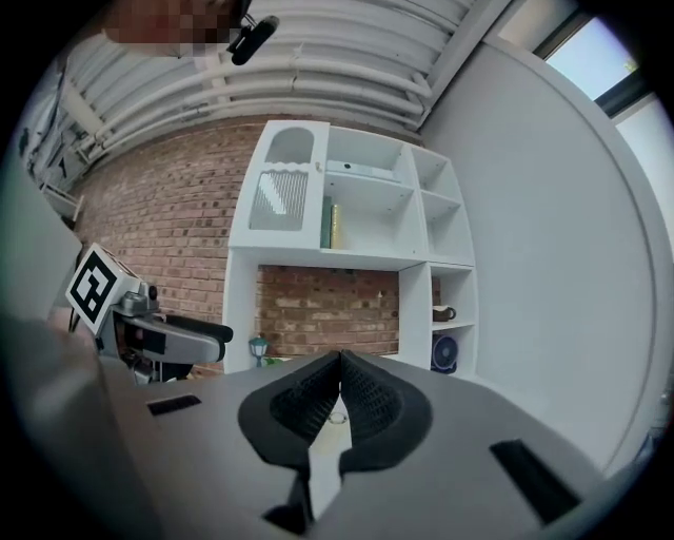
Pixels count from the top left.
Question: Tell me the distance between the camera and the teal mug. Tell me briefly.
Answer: I don't see a teal mug.

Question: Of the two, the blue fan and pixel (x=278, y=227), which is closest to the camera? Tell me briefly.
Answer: I'd say pixel (x=278, y=227).

